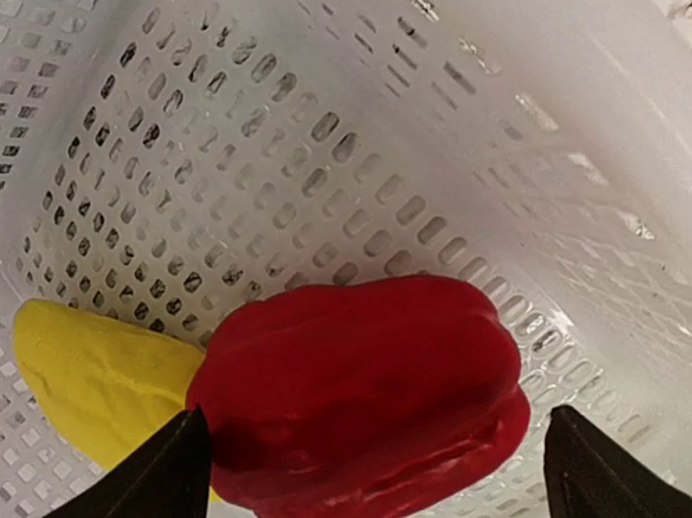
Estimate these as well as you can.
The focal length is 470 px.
<question>to bring the red pepper located at <367, 400> to the white perforated basket located at <225, 79>, closer to camera or farther from camera? Answer in JSON.</question>
<answer>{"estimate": "farther"}</answer>
<question>Horizontally, is the white perforated basket located at <225, 79> to the left or right of the gripper in the frame? Answer in JSON.</question>
<answer>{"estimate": "left"}</answer>
<question>The red pepper located at <367, 400> is fixed in place; which horizontal direction should the white perforated basket located at <225, 79> be shifted to reach it? Answer in JSON.</question>
<answer>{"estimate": "right"}</answer>
<question>in the picture, is the red pepper located at <367, 400> down or up relative to the white perforated basket located at <225, 79>? Answer in JSON.</question>
<answer>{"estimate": "down"}</answer>
